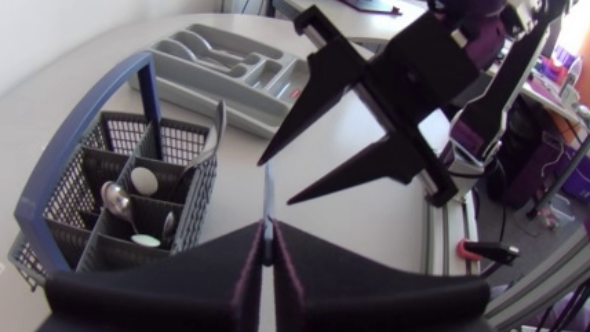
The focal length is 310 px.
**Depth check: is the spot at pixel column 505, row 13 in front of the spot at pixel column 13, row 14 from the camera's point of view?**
Yes.

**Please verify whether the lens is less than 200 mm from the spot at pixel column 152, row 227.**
No.

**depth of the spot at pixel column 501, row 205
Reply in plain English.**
Roughly 1593 mm from the viewpoint.

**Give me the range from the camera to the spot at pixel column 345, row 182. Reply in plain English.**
199 mm from the camera.

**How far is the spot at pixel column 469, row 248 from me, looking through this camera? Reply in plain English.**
It's 374 mm away.

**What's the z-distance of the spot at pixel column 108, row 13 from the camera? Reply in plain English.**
716 mm or so.

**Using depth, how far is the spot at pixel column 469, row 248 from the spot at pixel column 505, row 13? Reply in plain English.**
Straight line: 316 mm.

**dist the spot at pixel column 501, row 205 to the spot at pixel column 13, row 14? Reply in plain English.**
I get 2287 mm.

